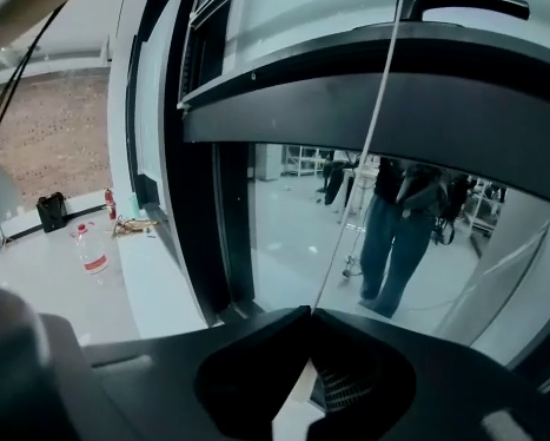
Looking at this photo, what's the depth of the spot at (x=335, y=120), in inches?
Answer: 6.3 inches
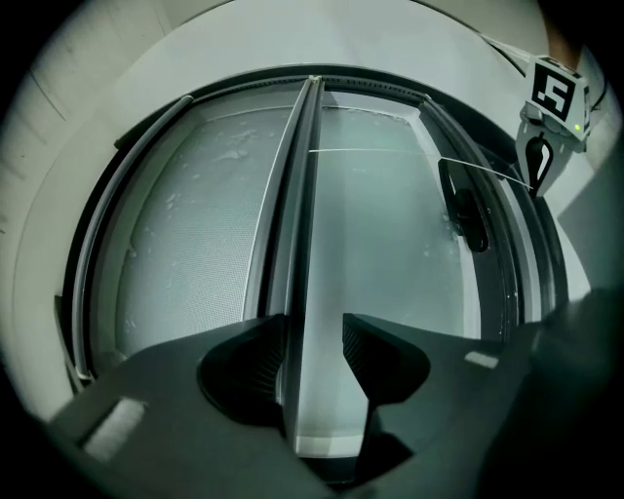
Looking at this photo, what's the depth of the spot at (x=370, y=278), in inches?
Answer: 8.4 inches
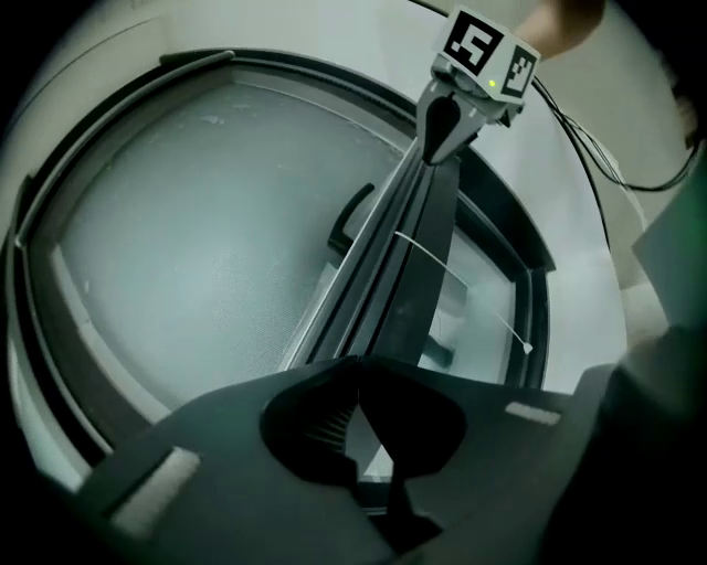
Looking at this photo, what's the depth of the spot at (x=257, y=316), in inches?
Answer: 8.7 inches
